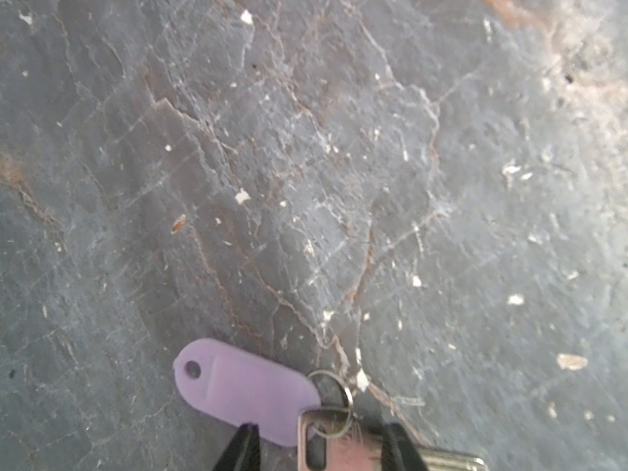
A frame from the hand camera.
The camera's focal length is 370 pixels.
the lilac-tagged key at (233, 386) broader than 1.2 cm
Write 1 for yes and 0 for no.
1
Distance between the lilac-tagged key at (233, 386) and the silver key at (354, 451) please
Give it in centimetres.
about 4.2 cm
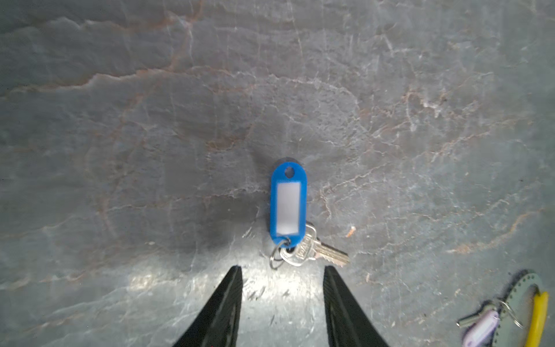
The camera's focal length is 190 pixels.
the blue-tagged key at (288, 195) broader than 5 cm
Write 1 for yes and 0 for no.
0
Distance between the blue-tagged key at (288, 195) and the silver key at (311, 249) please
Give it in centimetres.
about 3.9 cm
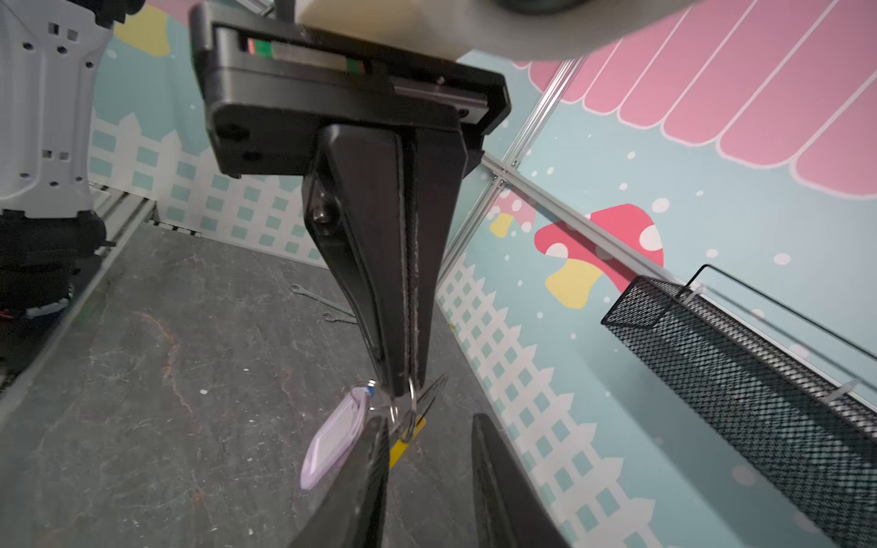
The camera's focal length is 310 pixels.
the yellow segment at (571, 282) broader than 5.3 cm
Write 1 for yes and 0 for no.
1
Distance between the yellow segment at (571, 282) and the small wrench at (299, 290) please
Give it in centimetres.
about 59.0 cm
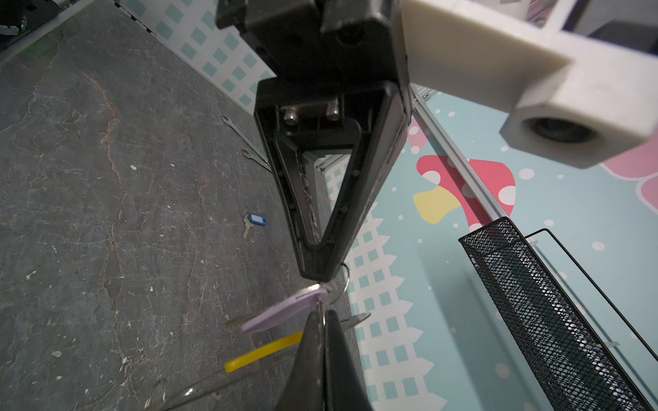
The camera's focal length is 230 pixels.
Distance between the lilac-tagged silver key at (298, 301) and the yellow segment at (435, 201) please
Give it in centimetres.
about 63.5 cm
